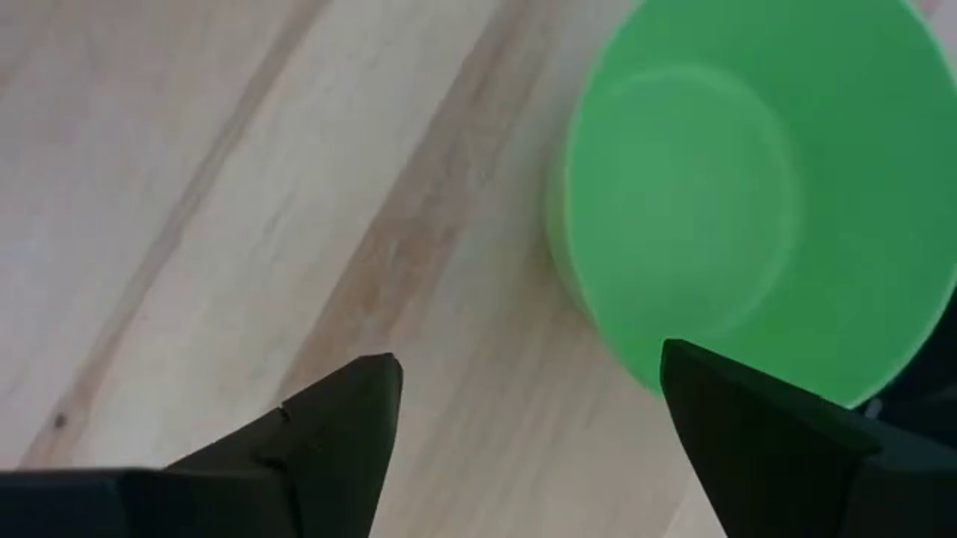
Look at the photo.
**Question:** Could you tell me the side and height adjustment to line the gripper up with the green bowl near (752, 211) in meters?
**Answer:** right by 0.083 m, then up by 0.019 m

**Question:** How far must the jaws travel forward to reach the level of the green bowl near (752, 211) in meters?
**Answer:** ~0.067 m

